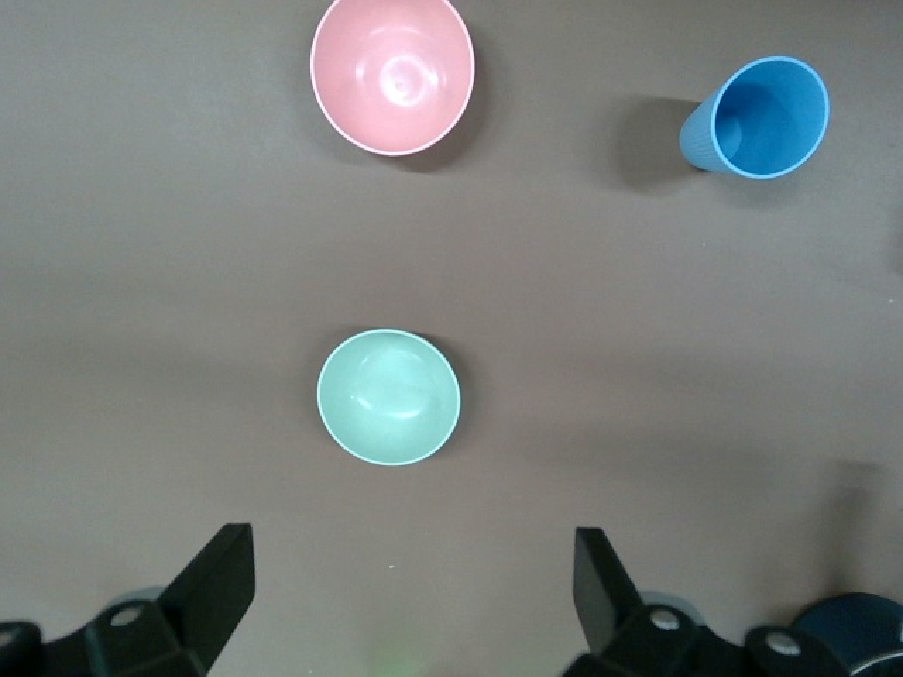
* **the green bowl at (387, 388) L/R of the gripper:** left
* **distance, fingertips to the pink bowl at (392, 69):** 448 millimeters
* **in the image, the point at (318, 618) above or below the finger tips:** below
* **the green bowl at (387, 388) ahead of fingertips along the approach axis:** 403 millimeters
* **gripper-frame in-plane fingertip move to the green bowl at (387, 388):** left: 56 millimeters; down: 37 millimeters
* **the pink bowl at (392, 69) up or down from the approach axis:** up
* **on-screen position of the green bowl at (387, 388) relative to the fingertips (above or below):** above
